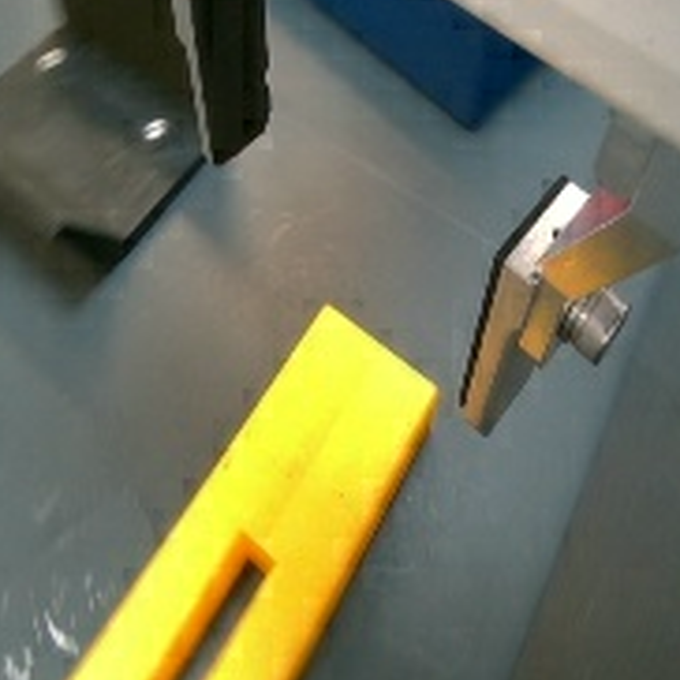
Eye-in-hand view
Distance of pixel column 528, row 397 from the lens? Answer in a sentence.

Its depth is about 24.2 cm.

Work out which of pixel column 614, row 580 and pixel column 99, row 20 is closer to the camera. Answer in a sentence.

Pixel column 614, row 580 is the nearer one.

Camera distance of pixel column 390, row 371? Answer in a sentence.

Pixel column 390, row 371 sits about 22.1 cm away.

